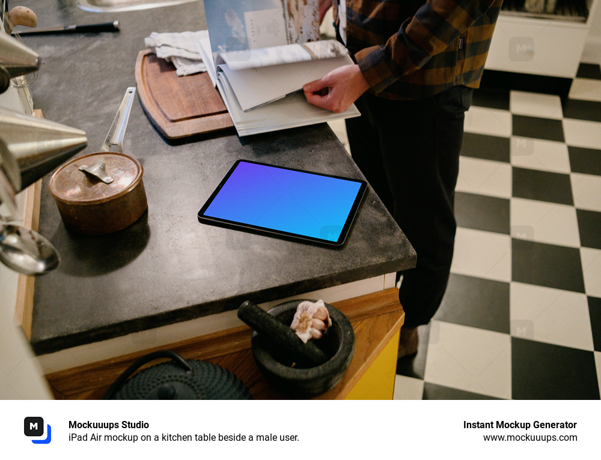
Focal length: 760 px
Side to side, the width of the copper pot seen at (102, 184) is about 13.8 centimetres.
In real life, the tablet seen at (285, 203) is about 23.1 centimetres long.
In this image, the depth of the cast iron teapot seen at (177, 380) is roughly 97.6 centimetres.
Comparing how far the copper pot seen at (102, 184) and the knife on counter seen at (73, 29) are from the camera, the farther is the knife on counter.
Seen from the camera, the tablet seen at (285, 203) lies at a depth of 118.3 centimetres.
